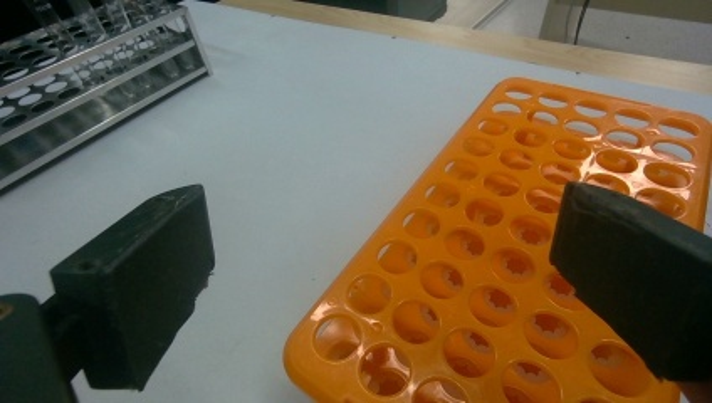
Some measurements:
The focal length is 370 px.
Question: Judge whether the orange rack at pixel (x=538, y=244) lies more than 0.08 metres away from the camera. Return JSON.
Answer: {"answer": true}

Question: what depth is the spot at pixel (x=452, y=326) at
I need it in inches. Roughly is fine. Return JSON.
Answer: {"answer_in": 6}

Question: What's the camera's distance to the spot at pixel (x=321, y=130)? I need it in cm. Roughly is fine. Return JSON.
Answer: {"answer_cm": 32}

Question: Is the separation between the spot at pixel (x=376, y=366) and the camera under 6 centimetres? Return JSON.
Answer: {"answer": false}

